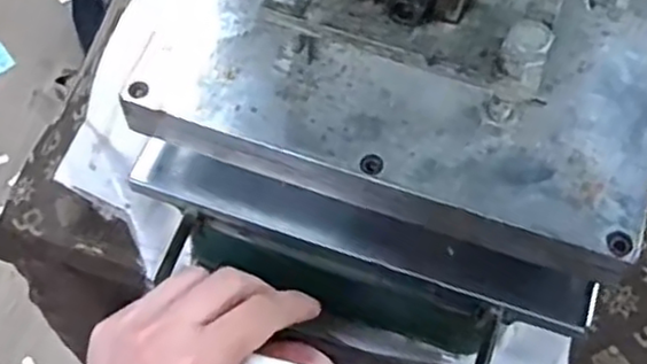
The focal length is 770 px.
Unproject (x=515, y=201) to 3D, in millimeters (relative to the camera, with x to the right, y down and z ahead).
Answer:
(97, 10, 391)

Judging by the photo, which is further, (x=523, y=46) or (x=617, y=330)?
(x=617, y=330)

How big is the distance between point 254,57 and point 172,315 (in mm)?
149

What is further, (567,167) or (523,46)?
(567,167)

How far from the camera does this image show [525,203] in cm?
39.1

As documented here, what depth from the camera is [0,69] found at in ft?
4.878

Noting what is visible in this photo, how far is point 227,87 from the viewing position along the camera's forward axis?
16.62 inches

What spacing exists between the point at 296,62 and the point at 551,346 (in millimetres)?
242

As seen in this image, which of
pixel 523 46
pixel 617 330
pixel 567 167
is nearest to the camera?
pixel 523 46

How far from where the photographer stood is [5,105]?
146.3cm

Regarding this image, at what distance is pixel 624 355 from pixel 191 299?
0.287 meters

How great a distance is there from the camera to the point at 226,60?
0.430 meters

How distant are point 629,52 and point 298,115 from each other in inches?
7.47

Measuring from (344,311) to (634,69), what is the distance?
0.743 ft

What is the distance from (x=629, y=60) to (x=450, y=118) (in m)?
0.109

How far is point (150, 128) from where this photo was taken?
43.7 centimetres

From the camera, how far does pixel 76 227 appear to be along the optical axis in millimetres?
532

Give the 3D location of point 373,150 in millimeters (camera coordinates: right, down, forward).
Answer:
(26, -16, 408)

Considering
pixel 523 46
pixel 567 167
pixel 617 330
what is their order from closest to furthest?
pixel 523 46
pixel 567 167
pixel 617 330

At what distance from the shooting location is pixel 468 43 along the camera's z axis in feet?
1.249

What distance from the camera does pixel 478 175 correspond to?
0.399 meters

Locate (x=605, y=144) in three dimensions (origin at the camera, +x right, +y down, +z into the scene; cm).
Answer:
(14.9, -2.0, 41.1)
